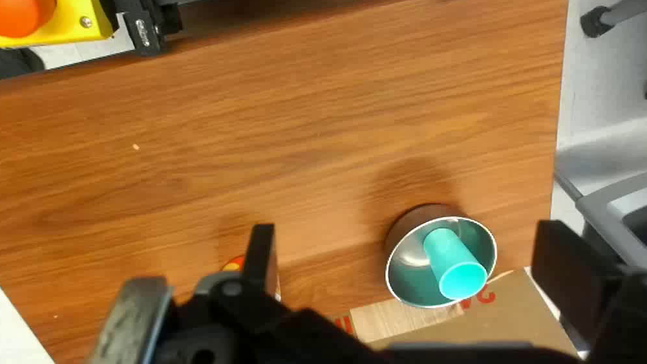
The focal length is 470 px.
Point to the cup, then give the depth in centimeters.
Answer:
(455, 264), 48.1 centimeters

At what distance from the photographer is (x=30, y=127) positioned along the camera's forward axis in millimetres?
411

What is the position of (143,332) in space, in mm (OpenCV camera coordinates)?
(-36, 31, 96)

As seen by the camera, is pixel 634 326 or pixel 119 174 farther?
pixel 119 174

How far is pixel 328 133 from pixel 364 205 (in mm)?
95

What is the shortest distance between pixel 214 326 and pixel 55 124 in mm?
377

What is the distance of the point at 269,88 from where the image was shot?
42.7 centimetres

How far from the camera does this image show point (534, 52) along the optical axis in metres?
0.45

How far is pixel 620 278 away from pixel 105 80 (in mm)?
397

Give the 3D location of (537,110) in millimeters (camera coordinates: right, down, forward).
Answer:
(217, -73, 482)

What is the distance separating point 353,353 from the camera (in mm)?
85

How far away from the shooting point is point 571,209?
1589mm

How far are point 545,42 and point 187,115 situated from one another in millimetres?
337

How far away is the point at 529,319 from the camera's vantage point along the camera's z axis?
59.0 centimetres

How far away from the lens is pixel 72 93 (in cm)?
40.3

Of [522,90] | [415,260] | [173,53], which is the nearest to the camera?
[173,53]

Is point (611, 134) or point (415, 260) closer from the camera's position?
point (415, 260)

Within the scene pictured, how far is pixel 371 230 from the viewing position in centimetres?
52.4
